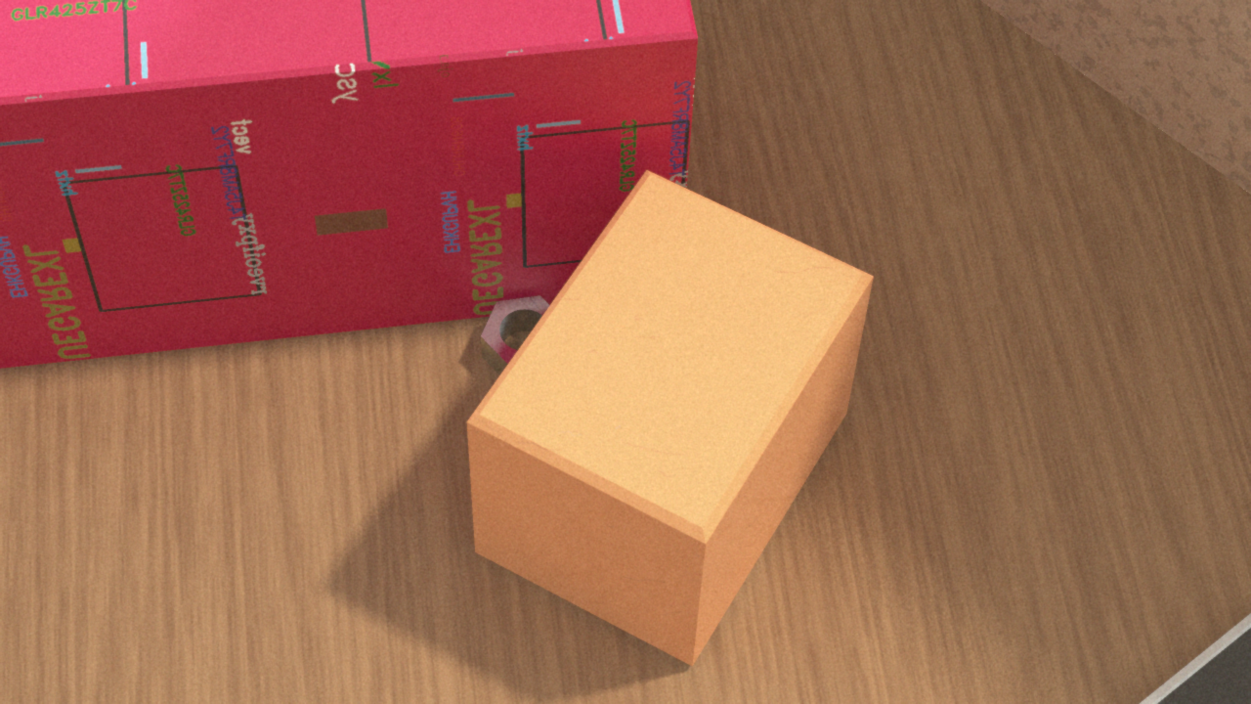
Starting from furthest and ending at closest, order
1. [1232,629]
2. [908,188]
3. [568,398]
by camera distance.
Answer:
1. [908,188]
2. [1232,629]
3. [568,398]

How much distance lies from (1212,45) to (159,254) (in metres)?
0.182

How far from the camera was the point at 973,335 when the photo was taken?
40.4cm

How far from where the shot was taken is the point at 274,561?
37.8 centimetres

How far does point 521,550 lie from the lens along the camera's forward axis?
0.368m

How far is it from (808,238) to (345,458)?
91 millimetres

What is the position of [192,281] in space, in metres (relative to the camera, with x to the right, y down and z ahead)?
(-0.070, -0.011, 0.382)

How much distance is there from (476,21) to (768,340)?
0.064m

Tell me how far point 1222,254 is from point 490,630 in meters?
0.147

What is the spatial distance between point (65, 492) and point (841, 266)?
13.1 centimetres

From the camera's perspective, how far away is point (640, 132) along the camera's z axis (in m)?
0.366

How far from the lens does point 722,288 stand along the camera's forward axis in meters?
0.356

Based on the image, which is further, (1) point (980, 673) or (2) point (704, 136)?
(2) point (704, 136)

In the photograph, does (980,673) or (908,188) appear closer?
(980,673)

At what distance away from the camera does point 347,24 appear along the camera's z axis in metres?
0.348

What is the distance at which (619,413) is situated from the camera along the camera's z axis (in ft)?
1.128

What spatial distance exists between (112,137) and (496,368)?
0.080m

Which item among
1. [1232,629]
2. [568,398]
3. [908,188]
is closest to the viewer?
[568,398]

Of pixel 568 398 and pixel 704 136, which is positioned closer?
pixel 568 398

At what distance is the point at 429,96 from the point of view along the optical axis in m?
0.351

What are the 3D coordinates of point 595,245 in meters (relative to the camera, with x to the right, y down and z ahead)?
(-0.005, -0.016, 0.361)

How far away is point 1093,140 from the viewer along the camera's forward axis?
42.8 centimetres

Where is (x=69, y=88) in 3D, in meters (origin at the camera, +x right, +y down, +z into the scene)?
(-0.080, -0.038, 0.340)
